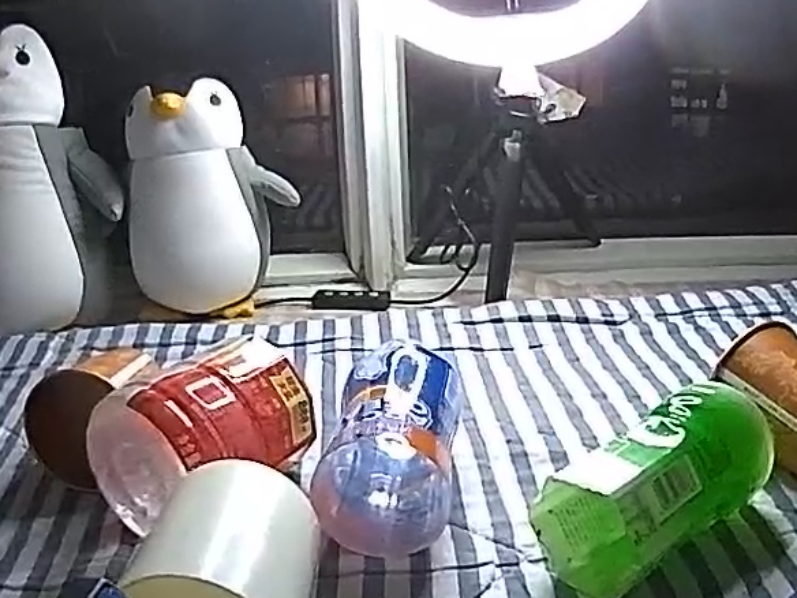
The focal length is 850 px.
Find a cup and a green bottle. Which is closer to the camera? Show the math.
Cup: pixel (216, 585), depth: about 27.2 cm
Green bottle: pixel (693, 455), depth: about 37.2 cm
Comparison: 27.2 < 37.2
Answer: cup
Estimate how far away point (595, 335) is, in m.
0.638
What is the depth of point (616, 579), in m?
0.346
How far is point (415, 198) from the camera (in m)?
0.794
